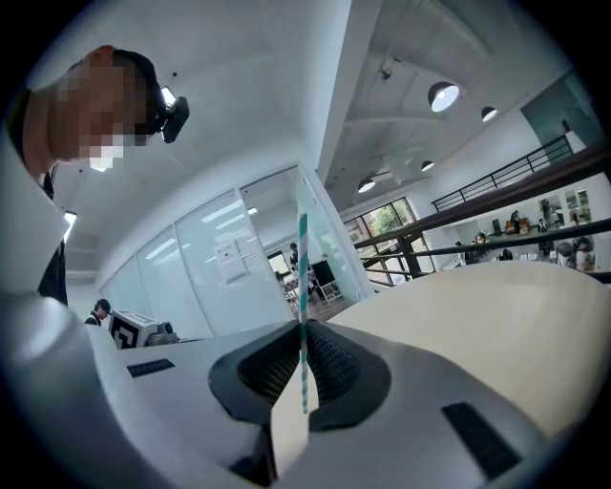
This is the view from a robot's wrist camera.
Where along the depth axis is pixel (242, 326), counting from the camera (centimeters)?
155.9 cm
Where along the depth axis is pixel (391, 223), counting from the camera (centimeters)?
527.7 cm
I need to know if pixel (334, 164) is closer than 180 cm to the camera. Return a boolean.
False
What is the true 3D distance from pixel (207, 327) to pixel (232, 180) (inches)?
77.4 in
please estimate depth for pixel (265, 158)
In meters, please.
1.761 m
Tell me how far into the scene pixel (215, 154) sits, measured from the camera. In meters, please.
1.723 m
